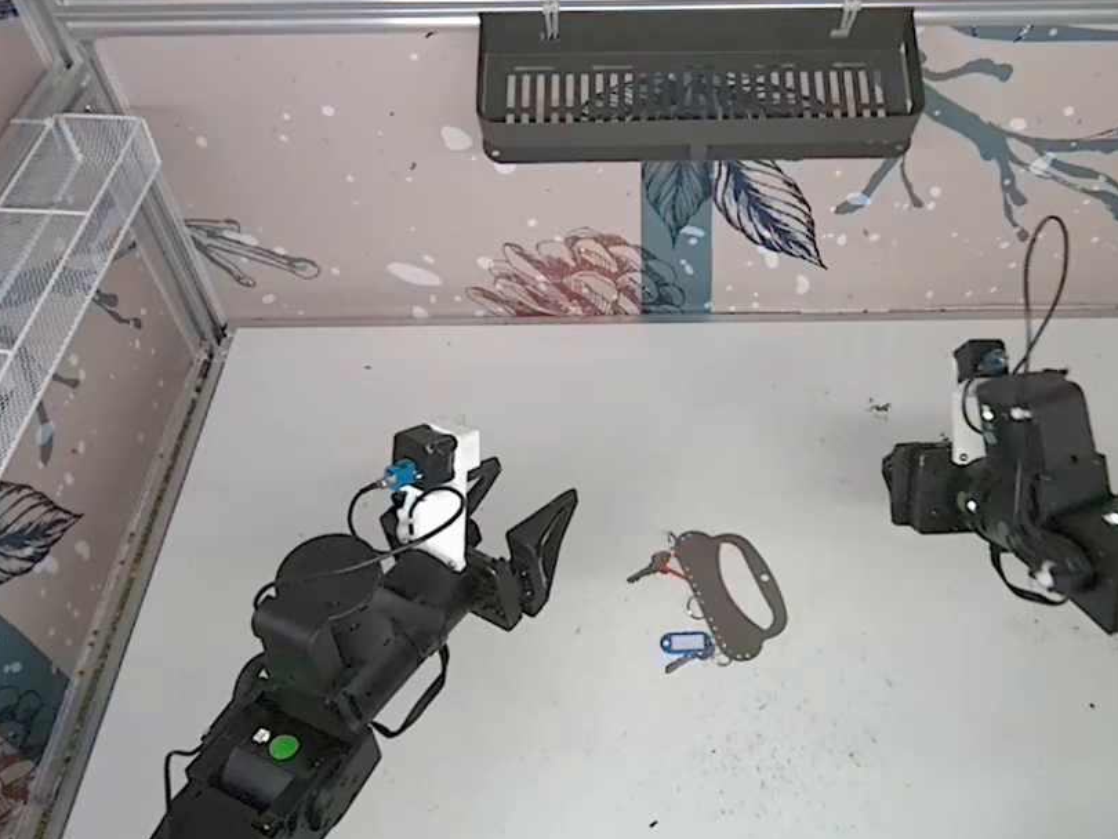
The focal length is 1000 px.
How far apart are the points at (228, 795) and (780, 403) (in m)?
0.771
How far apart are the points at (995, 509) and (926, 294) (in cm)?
63.0
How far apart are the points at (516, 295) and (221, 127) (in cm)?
38.9
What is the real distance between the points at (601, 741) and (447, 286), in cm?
61.9
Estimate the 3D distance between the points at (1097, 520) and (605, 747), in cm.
48.9
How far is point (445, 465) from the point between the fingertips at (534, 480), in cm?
12.9
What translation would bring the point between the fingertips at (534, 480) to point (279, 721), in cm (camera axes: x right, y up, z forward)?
-13.0, -12.6, -15.5
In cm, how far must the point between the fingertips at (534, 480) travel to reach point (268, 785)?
27.1
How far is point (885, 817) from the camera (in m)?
0.860
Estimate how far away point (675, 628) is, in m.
0.978
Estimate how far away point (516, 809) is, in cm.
86.9
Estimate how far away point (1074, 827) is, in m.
0.847
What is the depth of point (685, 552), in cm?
103.0
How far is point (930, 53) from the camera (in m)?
1.028
